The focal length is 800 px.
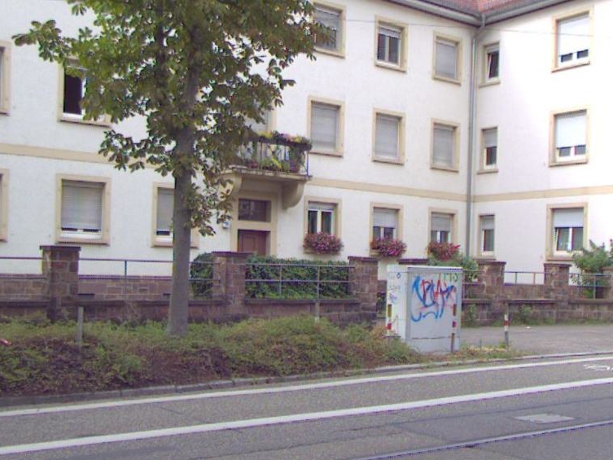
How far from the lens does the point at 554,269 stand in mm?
23035

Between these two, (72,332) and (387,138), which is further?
(387,138)

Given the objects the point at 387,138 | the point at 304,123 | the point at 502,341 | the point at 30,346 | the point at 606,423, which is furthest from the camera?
the point at 387,138

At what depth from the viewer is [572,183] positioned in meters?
26.6

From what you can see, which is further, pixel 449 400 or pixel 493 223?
pixel 493 223

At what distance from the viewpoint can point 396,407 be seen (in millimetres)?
8306

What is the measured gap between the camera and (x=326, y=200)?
25.8m

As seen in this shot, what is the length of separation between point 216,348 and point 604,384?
502 centimetres

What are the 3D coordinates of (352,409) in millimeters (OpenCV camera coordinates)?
(455, 1739, 8060)

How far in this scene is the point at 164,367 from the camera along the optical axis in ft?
32.0

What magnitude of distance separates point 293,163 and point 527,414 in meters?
16.4

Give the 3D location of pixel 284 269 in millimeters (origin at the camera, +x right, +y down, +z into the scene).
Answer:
(-499, 840, 17765)

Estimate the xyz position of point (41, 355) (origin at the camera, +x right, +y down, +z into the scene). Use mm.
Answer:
(-3112, 1407, 9160)

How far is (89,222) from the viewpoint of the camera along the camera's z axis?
69.0 feet

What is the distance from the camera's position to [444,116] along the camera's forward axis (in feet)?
95.4

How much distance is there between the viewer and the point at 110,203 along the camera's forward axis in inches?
826

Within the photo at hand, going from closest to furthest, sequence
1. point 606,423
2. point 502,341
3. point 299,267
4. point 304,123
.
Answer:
point 606,423 → point 502,341 → point 299,267 → point 304,123

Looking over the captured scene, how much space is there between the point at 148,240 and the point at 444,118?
41.0 ft

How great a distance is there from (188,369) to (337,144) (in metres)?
16.6

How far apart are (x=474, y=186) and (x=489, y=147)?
1883 millimetres

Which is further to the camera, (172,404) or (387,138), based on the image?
(387,138)

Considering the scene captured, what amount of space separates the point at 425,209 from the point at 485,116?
13.2 ft

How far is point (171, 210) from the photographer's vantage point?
1091cm
